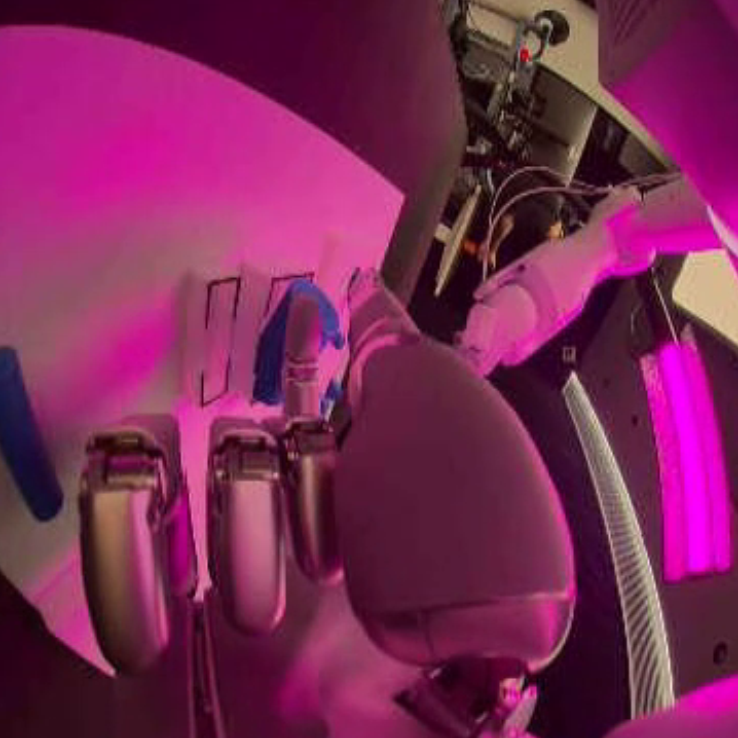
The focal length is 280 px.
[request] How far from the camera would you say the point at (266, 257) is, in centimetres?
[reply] Around 14.9cm
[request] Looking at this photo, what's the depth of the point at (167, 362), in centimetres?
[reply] Around 11.0cm
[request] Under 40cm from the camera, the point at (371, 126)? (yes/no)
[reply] Yes
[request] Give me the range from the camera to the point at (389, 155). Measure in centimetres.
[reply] Around 23.7cm
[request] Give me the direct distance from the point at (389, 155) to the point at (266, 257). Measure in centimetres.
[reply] Around 16.3cm
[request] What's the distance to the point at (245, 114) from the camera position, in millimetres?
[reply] Around 93mm
